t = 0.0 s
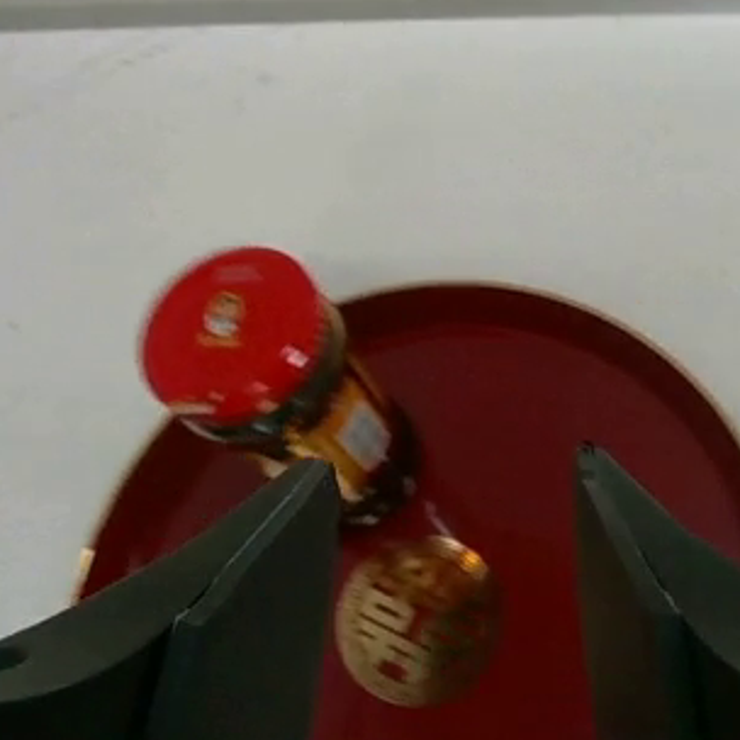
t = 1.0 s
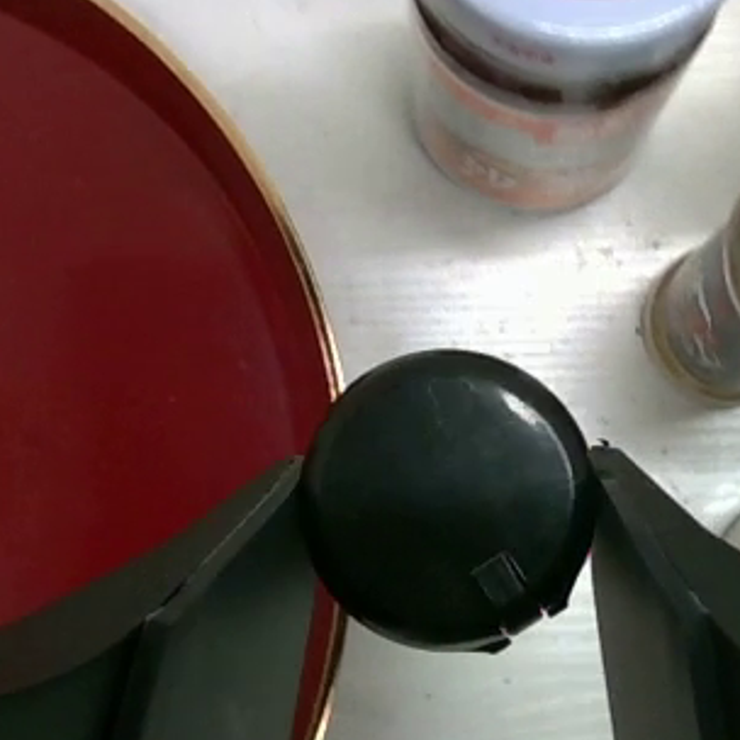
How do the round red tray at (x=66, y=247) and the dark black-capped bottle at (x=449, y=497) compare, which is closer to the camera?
The dark black-capped bottle.

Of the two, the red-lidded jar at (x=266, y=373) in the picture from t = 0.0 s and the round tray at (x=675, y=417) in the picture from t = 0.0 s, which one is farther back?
The round tray.

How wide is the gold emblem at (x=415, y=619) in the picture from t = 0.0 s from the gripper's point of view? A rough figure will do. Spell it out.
Seventy-two millimetres.

